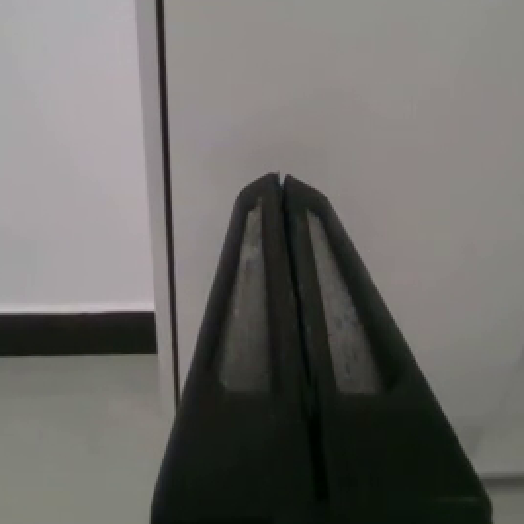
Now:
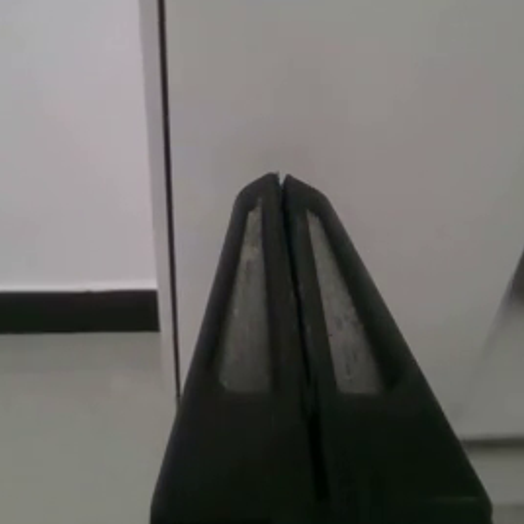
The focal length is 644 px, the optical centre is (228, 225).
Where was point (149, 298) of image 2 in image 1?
[147, 319]
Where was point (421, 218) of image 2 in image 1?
[442, 258]
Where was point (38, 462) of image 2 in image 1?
[32, 495]
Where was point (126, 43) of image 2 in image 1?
[125, 60]
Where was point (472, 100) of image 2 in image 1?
[501, 136]
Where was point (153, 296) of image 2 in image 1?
[151, 317]
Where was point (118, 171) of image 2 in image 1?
[117, 191]
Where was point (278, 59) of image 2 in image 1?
[290, 93]
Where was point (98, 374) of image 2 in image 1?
[96, 400]
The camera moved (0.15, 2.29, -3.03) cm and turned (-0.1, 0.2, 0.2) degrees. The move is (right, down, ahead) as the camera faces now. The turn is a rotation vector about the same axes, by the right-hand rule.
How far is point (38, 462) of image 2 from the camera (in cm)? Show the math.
Match in image 1: (32, 495)
Lens distortion: small
With the camera's turn undone = (32, 495) rotated by (0.1, -0.2, -0.2) degrees = (31, 495)
Parallax in y = 495 − 462 = 33 px
Pixels from centre = 495 − 225 = 270 px
Depth = (focal length × move down − pixels from centre × move ahead) ÷ parallax = (644 × 2.29 − 270 × (-3.03)) ÷ 33 = (1474.76 − (-818.1)) ÷ 33 = 2292.86 ÷ 33 = 69.5 cm
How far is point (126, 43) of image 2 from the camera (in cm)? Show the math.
Match in image 1: (125, 60)
Lens distortion: small
With the camera's turn undone = (125, 60) rotated by (0.1, -0.2, -0.2) degrees = (122, 59)
Parallax in y = 59 − 43 = 16 px
Pixels from centre = 59 − 225 = -166 px
Depth = (focal length × move down − pixels from centre × move ahead) ÷ parallax = (644 × 2.29 − (-166) × (-3.03)) ÷ 16 = (1474.76 − 502.98) ÷ 16 = 971.78 ÷ 16 = 60.7 cm
